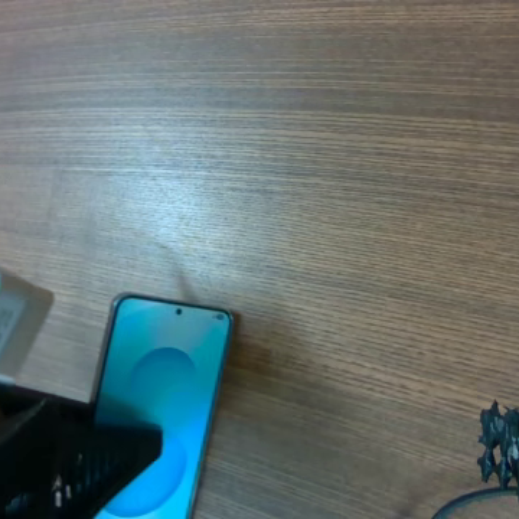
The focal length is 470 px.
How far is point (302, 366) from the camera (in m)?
0.263
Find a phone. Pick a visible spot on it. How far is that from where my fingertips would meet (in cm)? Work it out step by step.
Where the fingertips would meet: at (287, 429), depth ≈ 9.5 cm
Phone: at (163, 359), depth ≈ 25.2 cm
Ahead = object depth − fingertip depth = 25.2 − 9.5 = 15.7 cm
Right of the fingertips ≈ -6.7 cm
Down from the fingertips ≈ 2.0 cm
Distance = √(ahead² + right² + down²) = √(15.7² + (-6.7)² + 2.0²) = 17.2 cm
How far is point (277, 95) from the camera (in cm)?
28.8
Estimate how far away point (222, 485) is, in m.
0.270
